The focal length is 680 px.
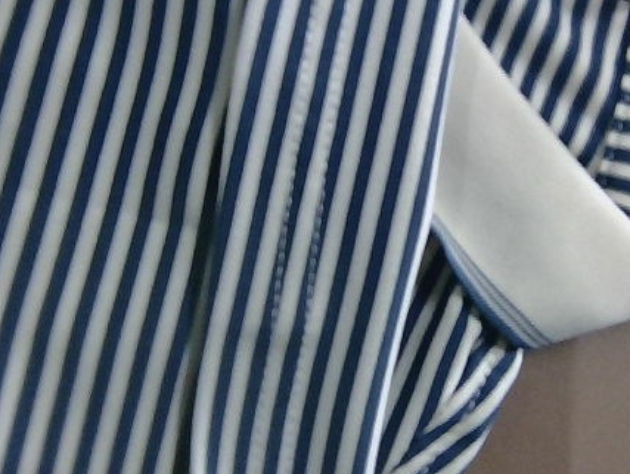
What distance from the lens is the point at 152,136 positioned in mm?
135

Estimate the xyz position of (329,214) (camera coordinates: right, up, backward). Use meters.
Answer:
(0.003, 0.004, -0.135)

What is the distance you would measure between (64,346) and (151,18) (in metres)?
0.07

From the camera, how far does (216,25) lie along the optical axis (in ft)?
0.43

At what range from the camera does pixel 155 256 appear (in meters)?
0.14

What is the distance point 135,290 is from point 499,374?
79mm

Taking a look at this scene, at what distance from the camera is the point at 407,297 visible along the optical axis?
0.14 m

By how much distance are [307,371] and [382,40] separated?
0.07m

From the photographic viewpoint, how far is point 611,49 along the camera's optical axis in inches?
5.83

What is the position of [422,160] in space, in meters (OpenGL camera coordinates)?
(0.021, 0.015, -0.134)

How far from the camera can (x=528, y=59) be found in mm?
150

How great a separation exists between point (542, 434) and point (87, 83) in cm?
12.5

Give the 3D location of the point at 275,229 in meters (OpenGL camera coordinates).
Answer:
(-0.008, 0.001, -0.135)

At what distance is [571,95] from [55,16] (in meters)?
0.11

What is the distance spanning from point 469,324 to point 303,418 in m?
0.04

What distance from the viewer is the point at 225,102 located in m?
0.13

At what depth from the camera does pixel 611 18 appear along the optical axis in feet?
0.49

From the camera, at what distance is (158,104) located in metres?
0.13
